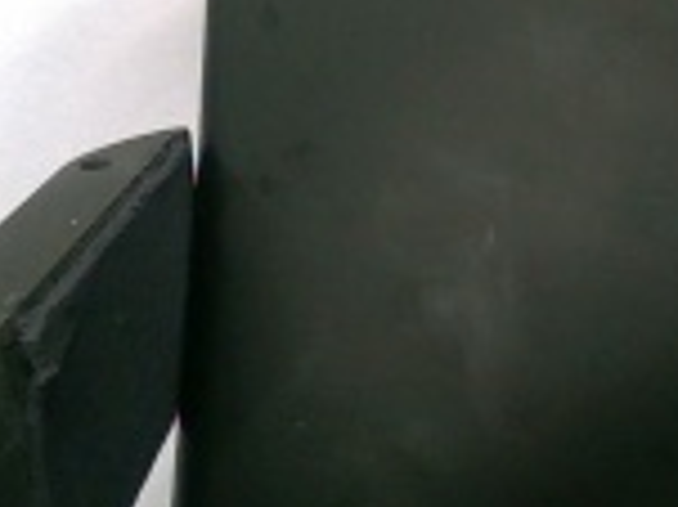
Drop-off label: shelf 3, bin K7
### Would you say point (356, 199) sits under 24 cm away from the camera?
Yep

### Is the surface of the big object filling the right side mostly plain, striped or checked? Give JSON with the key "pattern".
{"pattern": "mostly plain"}

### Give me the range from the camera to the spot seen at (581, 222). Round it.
9 cm

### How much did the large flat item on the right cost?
Can't tell from the photo.

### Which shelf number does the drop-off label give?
The label gives shelf 3.

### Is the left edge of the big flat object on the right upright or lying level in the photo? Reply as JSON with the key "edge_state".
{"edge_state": "upright"}

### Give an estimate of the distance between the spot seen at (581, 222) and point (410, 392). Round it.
2 cm

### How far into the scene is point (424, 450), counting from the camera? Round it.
9 cm

